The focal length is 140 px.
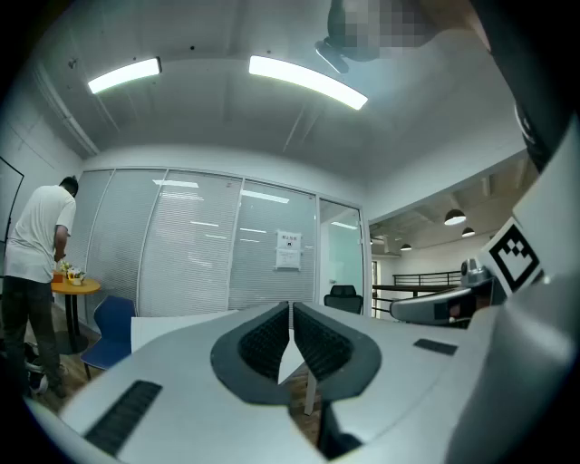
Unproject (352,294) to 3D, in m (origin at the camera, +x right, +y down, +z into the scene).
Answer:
(0.861, 0.852, 1.678)

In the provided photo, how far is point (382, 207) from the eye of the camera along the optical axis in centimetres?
209.2

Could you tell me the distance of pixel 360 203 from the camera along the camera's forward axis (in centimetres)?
240.6

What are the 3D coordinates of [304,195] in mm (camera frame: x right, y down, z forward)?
(232, -583, 2065)

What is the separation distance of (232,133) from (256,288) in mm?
2505

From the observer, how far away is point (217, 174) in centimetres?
170.1

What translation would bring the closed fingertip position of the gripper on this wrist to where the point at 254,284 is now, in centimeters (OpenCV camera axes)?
(-43.2, 55.6, 142.5)

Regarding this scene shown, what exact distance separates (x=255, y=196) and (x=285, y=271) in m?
1.086

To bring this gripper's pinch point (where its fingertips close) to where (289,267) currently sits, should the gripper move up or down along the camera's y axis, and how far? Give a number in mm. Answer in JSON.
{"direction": "down", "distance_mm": 397}

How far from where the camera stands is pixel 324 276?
1.909m

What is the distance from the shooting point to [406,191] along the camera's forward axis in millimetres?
1671

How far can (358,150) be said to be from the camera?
2.588 meters

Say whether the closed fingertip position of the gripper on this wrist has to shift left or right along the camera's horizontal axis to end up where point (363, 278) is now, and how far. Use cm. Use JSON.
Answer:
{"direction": "right", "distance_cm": 123.8}

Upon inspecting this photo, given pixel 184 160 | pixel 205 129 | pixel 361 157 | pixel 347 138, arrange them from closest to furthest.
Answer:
pixel 184 160
pixel 205 129
pixel 347 138
pixel 361 157

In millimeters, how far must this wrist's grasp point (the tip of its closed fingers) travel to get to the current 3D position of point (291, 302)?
1720

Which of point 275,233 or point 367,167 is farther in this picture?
point 367,167

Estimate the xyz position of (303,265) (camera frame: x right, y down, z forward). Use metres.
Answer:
(0.175, 0.443, 1.784)

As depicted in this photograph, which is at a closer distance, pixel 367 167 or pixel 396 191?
pixel 396 191

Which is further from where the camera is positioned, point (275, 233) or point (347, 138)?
point (347, 138)

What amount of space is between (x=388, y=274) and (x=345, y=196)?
2857 millimetres

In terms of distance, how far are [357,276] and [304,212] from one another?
4.545ft

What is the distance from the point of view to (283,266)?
5.564ft

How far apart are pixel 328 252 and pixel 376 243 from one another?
253.9 cm

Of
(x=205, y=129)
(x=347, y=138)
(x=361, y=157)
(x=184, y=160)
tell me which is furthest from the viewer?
(x=361, y=157)

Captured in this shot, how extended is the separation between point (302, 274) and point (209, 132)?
9.044ft

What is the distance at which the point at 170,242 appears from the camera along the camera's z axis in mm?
1332

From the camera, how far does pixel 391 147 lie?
1955 millimetres
